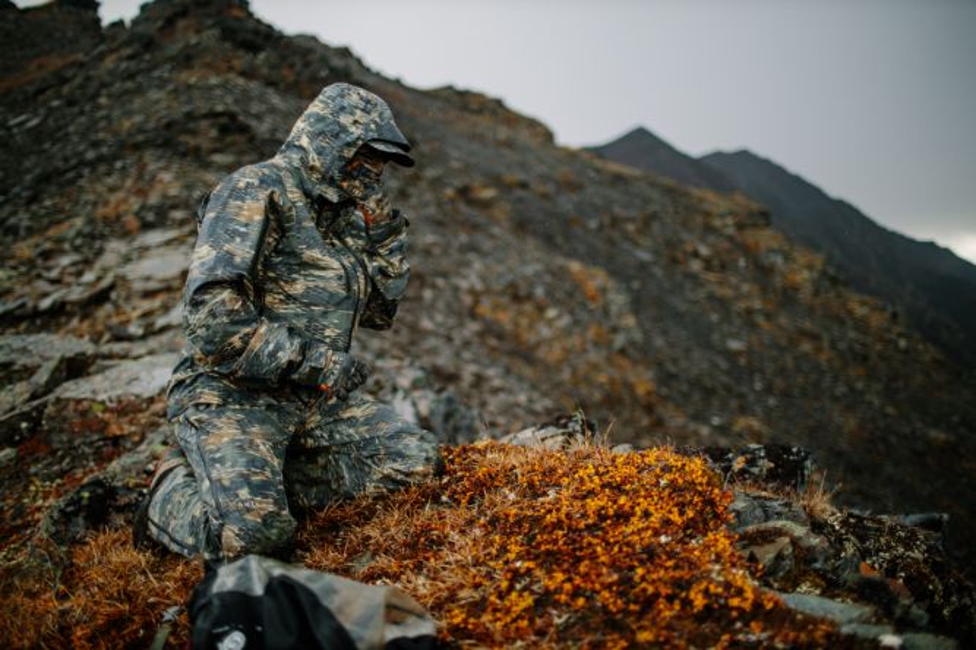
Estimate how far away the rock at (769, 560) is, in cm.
261.9
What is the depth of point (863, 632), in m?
2.252
